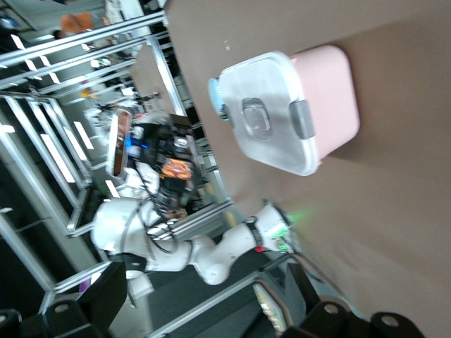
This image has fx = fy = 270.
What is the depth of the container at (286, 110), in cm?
49.7
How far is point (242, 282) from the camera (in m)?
2.044
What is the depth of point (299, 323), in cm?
10.4
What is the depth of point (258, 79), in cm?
51.7
